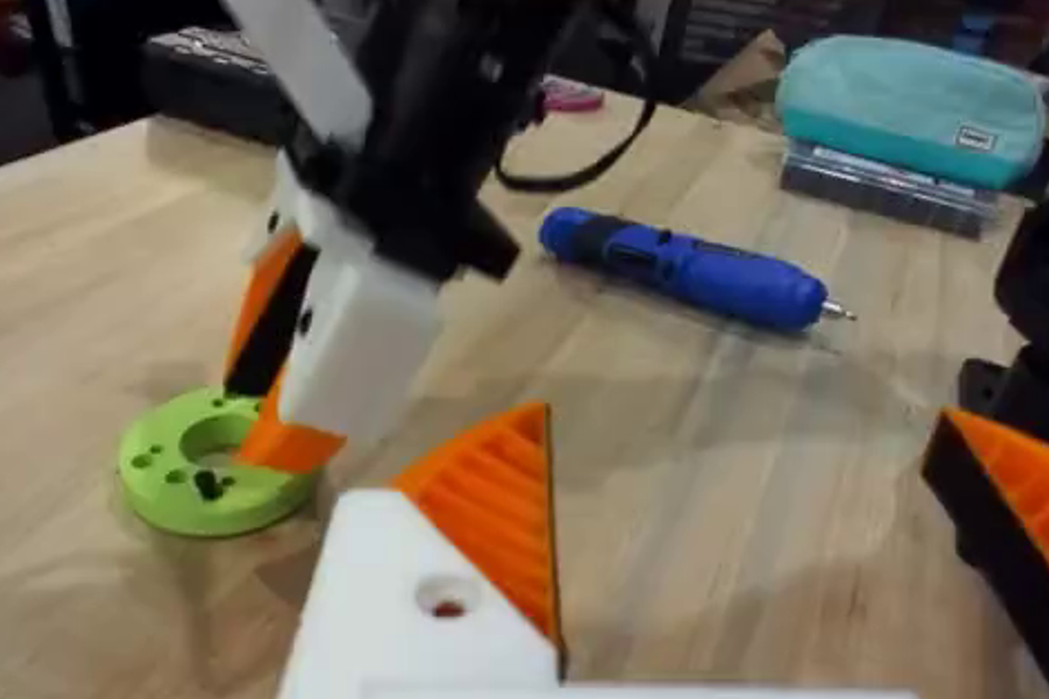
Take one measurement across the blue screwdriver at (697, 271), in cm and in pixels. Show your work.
Real size ≈ 4.3 cm
Edges: (688, 303), (706, 241)
Size in the image = √((706 − 688)² + (303 − 241)²) = 65 px
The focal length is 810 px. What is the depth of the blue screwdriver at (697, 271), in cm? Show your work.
Distance from the camera = focal length × real size ÷ size in the image = 810 × 4.3 ÷ 65 = 53.6 cm
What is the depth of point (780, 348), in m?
0.548
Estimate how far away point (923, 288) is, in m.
0.649
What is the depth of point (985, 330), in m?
0.604
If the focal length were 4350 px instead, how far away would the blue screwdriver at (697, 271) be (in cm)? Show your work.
Distance from the camera = focal length × real size ÷ size in the image = 4350 × 4.3 ÷ 65 = 287.8 cm
